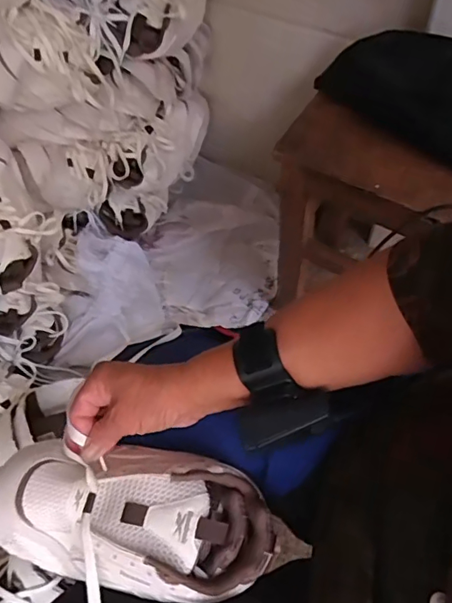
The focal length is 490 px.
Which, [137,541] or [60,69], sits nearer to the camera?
[137,541]

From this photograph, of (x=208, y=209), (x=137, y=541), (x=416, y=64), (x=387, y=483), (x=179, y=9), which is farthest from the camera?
(x=208, y=209)

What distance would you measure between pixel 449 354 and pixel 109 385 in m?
0.252

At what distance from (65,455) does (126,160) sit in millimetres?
614

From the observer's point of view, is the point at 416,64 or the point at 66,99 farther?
the point at 66,99

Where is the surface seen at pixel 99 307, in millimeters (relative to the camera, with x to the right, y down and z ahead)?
(-248, 13, 986)

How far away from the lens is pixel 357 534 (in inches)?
12.33

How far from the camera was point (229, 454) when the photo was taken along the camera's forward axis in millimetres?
416

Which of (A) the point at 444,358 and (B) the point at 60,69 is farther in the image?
(B) the point at 60,69

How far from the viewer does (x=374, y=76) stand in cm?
62.0

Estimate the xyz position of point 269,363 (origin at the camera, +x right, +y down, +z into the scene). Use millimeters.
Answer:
(32, 46, 361)

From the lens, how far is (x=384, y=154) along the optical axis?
0.584m

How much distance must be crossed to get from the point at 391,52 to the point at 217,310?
0.536 metres

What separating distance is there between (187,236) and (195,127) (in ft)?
0.705

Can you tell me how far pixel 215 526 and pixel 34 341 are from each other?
61.5 cm

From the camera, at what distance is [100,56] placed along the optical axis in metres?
0.772

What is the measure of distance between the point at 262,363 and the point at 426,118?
1.263 feet

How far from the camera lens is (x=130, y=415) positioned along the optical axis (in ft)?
1.244

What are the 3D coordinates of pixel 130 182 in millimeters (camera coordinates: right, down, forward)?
(-172, -216, 919)

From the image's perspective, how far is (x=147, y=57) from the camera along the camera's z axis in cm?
78.4

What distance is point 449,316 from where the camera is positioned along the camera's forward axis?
292 millimetres

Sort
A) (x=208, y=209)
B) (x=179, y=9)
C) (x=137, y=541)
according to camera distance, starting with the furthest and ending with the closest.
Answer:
(x=208, y=209)
(x=179, y=9)
(x=137, y=541)

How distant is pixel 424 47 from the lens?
23.85 inches
